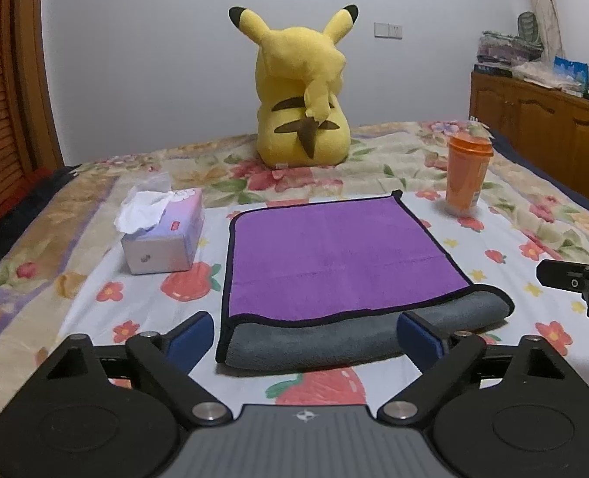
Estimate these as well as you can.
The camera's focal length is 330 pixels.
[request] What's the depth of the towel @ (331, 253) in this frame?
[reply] approx. 0.419 meters
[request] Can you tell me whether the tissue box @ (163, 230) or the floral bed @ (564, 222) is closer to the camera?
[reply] the tissue box
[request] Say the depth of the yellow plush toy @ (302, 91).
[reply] approx. 0.688 meters
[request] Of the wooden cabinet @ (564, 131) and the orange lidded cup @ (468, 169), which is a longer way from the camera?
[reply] the wooden cabinet
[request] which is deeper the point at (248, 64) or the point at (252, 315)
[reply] the point at (248, 64)
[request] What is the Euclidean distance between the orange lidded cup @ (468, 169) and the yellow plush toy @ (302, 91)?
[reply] approx. 0.417 meters
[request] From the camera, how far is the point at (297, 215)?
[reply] approx. 0.516 meters
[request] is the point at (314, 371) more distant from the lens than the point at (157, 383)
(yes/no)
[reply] yes
